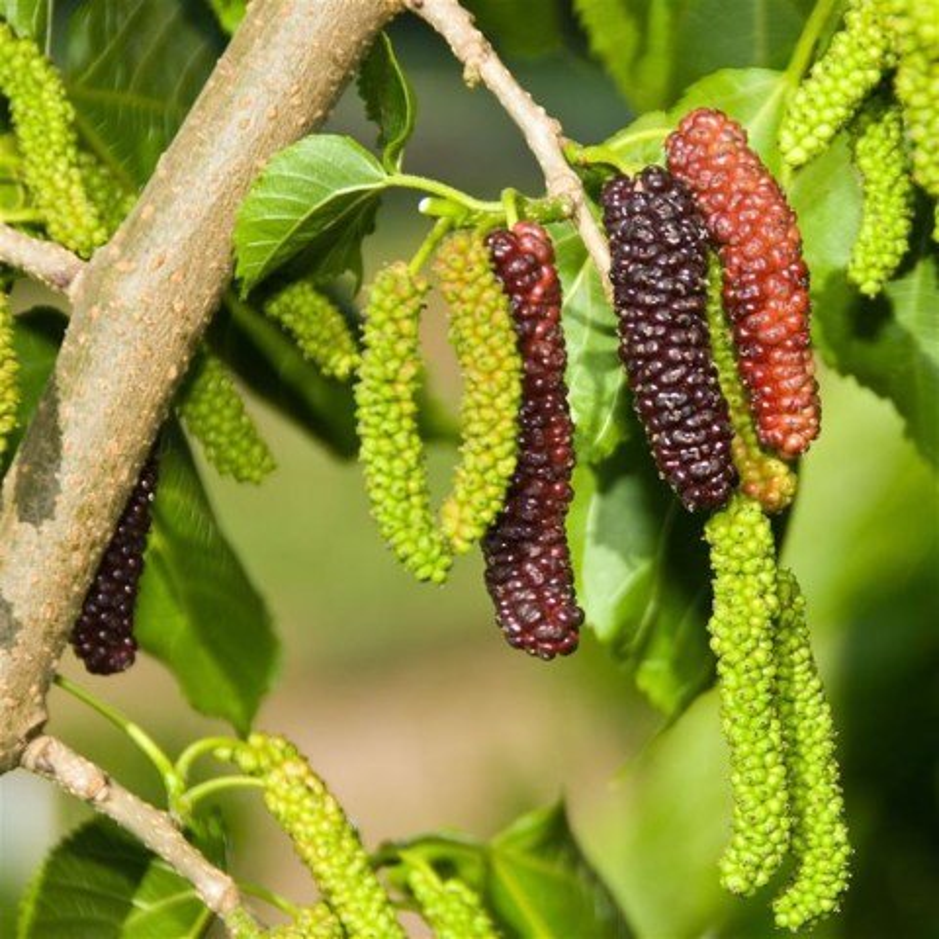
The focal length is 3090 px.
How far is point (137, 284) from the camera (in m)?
0.538
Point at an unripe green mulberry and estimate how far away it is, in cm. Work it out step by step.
Pixel: (748, 691)
Edge pixels: (740, 495), (756, 887)
Apparent span = sqrt((756 - 740)**2 + (887 - 495)**2) = 392 px
Real span ~ 6.6 cm
Distance = focal length * real span / apparent span = 3090 * 6.6 / 392 = 52.0 cm
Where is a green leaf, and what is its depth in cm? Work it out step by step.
Pixel: (202, 601)
Edge pixels: (167, 429), (241, 730)
Apparent span = sqrt((241 - 167)**2 + (730 - 429)**2) = 310 px
Real span ~ 6.9 cm
Distance = focal length * real span / apparent span = 3090 * 6.9 / 310 = 68.8 cm
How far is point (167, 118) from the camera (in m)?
0.650
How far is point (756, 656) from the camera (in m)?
0.518
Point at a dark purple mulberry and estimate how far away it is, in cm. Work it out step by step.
Pixel: (538, 460)
Edge pixels: (527, 222), (542, 656)
Apparent span = sqrt((542 - 527)**2 + (656 - 222)**2) = 434 px
Real span ~ 7.3 cm
Distance = focal length * real span / apparent span = 3090 * 7.3 / 434 = 52.0 cm
